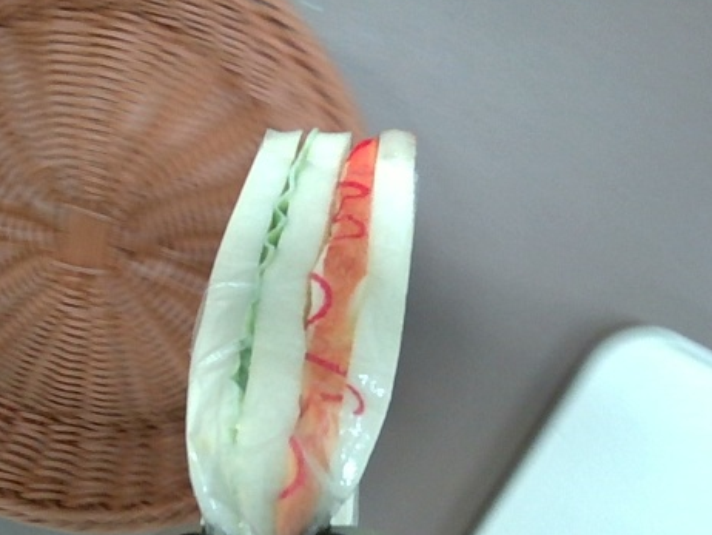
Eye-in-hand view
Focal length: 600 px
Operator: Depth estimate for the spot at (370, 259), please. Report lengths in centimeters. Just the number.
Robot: 15.1
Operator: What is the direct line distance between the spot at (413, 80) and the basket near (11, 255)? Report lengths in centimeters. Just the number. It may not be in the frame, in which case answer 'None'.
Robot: 22.6
